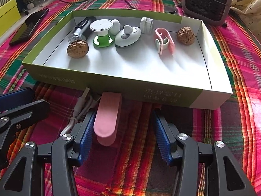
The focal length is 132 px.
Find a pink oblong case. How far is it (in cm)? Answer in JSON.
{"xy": [107, 119], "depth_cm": 10.0}
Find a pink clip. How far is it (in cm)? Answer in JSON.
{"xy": [164, 40], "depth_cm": 17.5}
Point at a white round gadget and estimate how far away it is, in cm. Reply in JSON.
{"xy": [128, 36], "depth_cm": 17.1}
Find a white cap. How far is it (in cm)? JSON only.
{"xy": [146, 25], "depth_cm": 18.8}
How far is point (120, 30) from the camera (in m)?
0.204
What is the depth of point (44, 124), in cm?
12.0
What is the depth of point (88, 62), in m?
0.170
